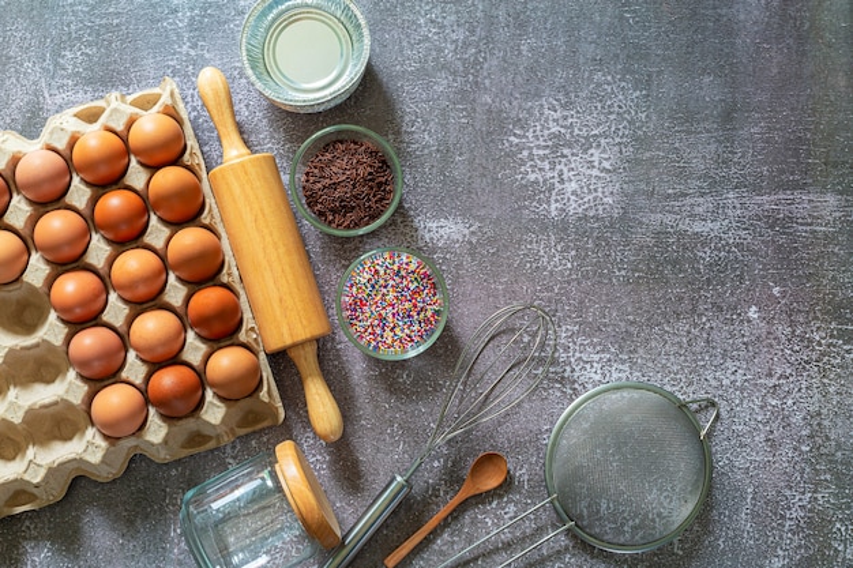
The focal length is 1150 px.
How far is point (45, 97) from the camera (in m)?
1.014
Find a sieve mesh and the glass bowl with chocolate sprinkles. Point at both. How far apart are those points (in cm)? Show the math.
Sieve mesh: at (627, 467), depth: about 99.2 cm
Glass bowl with chocolate sprinkles: at (346, 180), depth: about 97.5 cm
Difference in the image plane: about 34.3 cm
Depth difference = 99.2 - 97.5 = 1.7 cm
Total distance = sqrt(difference in the image plane^2 + depth difference^2) = sqrt(34.3^2 + 1.7^2) = 34.3 cm
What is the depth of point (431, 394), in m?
1.004
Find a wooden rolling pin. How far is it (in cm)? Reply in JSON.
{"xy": [269, 255], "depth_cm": 94.5}
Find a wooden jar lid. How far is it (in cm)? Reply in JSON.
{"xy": [305, 495], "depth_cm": 90.5}
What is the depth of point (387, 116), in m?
1.015
